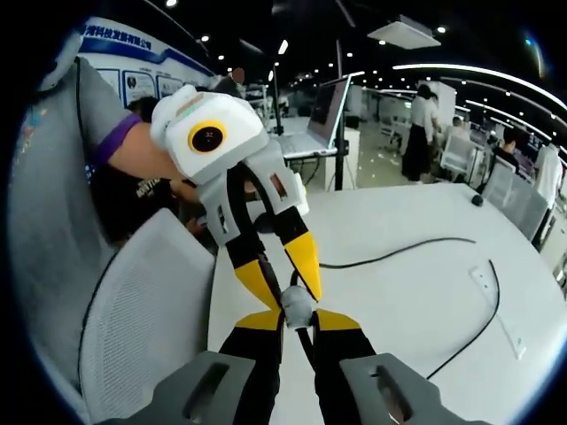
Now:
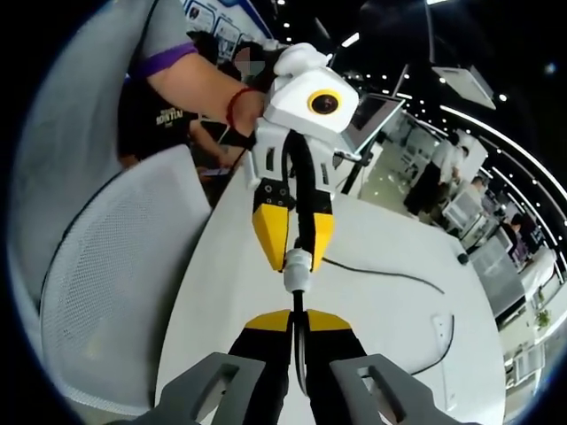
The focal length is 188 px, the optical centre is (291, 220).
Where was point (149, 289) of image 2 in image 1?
[180, 350]
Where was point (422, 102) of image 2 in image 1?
[375, 72]
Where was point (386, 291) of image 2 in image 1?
[414, 266]
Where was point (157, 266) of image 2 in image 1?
[180, 327]
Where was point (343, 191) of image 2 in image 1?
[336, 188]
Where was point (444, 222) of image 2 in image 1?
[446, 174]
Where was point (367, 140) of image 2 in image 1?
[334, 130]
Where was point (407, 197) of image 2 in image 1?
[403, 167]
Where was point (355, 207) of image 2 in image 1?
[353, 199]
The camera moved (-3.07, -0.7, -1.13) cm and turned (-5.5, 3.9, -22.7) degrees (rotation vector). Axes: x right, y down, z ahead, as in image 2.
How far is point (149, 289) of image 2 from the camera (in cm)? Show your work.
In image 1: (180, 350)
Lens distortion: too large to triangulate
Estimated depth ≈ 21.6 cm
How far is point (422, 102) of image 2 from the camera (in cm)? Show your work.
In image 1: (375, 72)
Lens distortion: too large to triangulate
Estimated depth ≈ 358.6 cm
